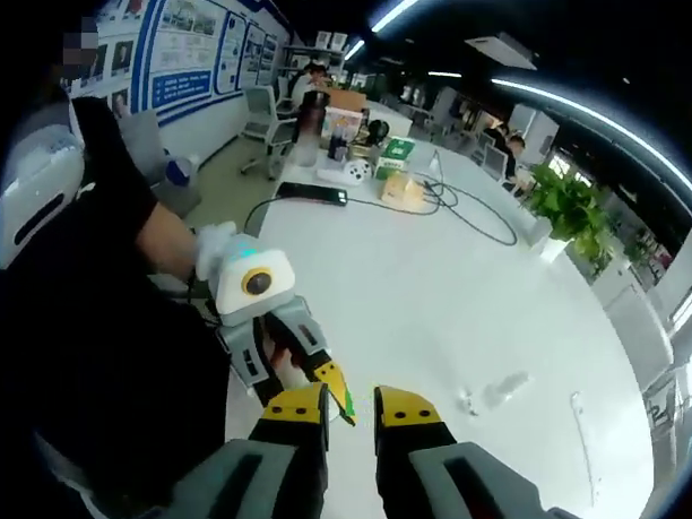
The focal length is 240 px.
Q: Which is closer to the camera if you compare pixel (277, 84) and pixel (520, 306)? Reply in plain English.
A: pixel (520, 306)
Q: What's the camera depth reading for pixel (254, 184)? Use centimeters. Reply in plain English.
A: It's 217cm away.
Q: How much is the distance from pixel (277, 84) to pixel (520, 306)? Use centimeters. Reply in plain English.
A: My estimate is 476cm.
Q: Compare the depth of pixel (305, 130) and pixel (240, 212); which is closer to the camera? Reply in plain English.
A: Pixel (305, 130) is closer.
